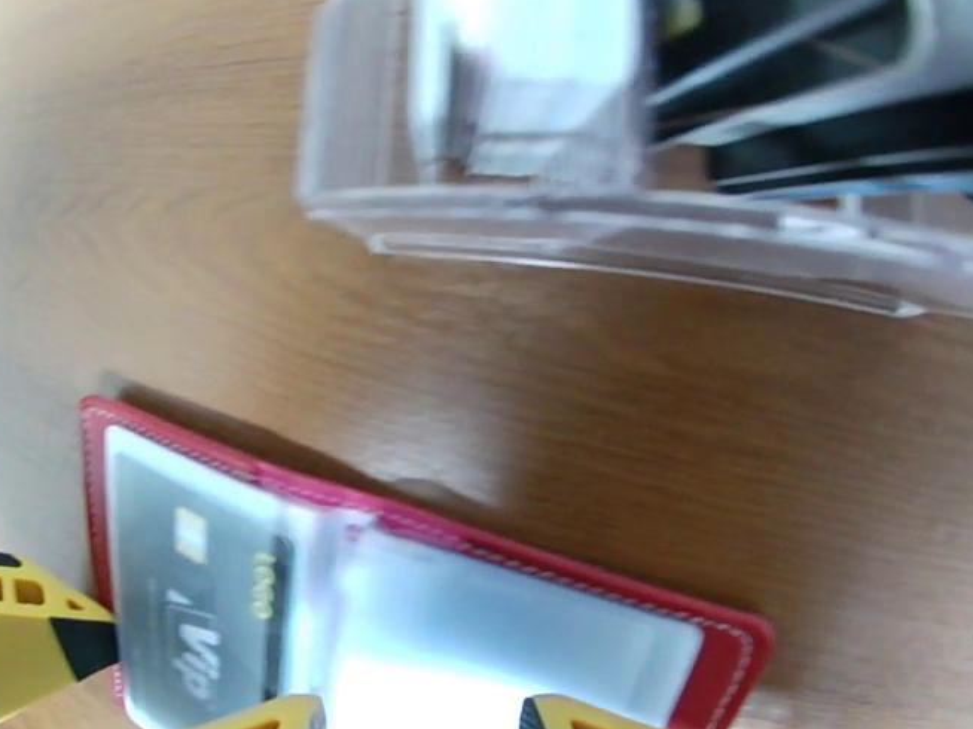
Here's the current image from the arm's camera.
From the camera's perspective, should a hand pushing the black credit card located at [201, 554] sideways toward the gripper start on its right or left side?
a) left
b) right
a)
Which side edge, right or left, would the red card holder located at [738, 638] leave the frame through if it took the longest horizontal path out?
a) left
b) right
a)
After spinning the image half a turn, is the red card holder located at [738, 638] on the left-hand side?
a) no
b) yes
b)
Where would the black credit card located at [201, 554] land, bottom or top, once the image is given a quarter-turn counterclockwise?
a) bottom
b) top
a)
